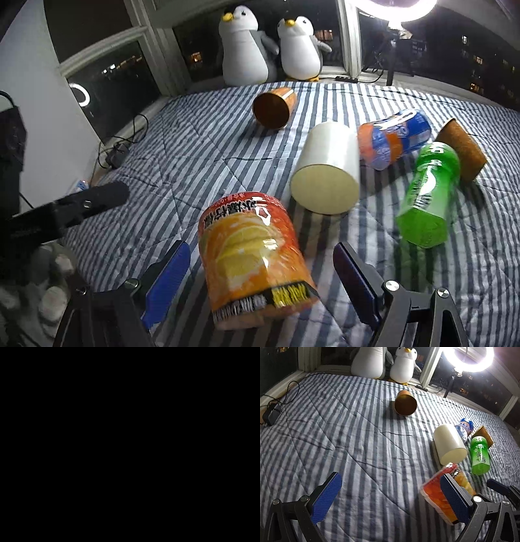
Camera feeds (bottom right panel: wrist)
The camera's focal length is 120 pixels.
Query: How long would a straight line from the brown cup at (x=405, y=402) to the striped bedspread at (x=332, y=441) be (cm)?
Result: roughly 24.3 centimeters
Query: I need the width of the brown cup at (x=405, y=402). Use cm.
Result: roughly 7.5 centimeters
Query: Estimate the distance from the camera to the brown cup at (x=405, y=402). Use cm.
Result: roughly 36.4 centimeters
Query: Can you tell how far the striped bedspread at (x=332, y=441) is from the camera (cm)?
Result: roughly 25.5 centimeters
